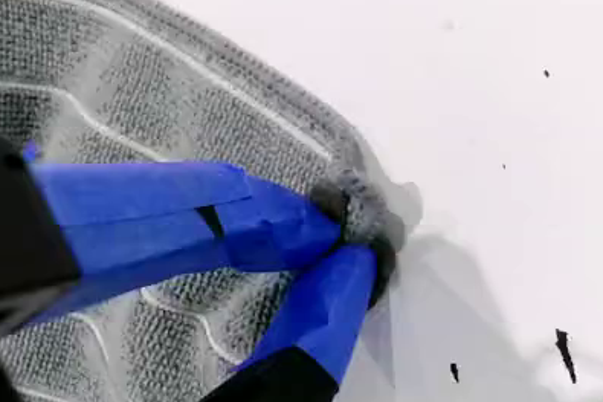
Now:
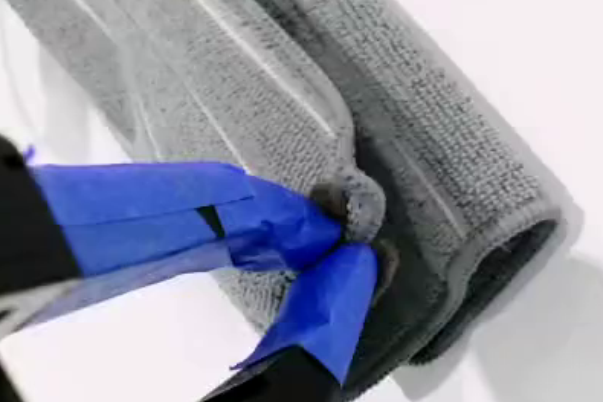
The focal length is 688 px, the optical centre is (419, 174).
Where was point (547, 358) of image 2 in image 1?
out of view
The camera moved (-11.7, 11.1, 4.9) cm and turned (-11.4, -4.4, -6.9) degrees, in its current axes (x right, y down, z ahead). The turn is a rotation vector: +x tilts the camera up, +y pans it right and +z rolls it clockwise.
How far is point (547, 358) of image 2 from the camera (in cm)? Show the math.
Match in image 1: out of view, so can't triangulate
Depth by eye: about 18.4 cm
